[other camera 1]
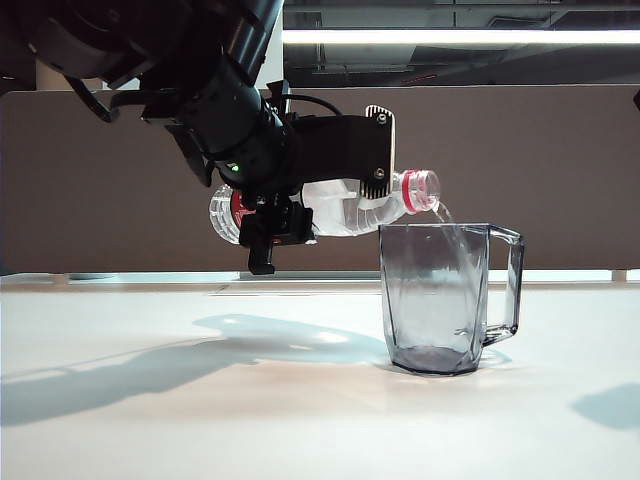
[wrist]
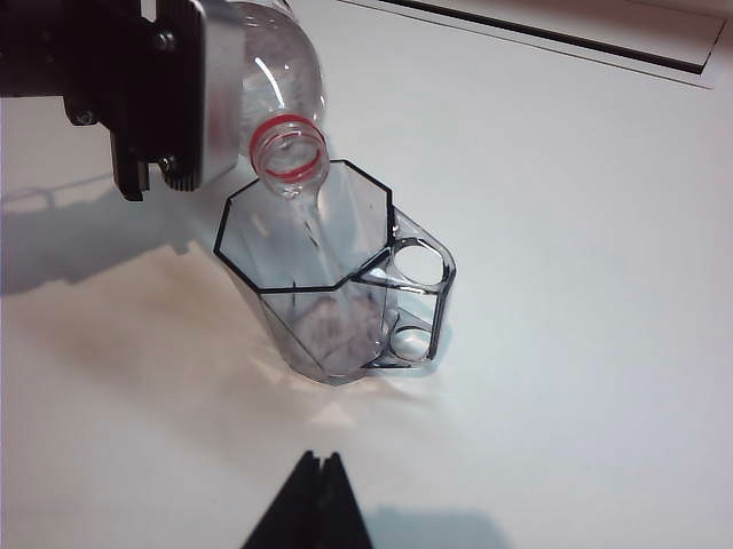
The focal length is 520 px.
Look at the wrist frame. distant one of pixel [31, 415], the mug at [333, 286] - pixel [31, 415]
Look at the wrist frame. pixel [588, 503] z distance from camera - 24.3 cm
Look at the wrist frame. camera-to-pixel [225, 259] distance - 21.7 cm
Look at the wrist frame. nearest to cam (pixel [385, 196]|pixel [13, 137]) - pixel [385, 196]
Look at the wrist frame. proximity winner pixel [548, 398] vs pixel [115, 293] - pixel [548, 398]
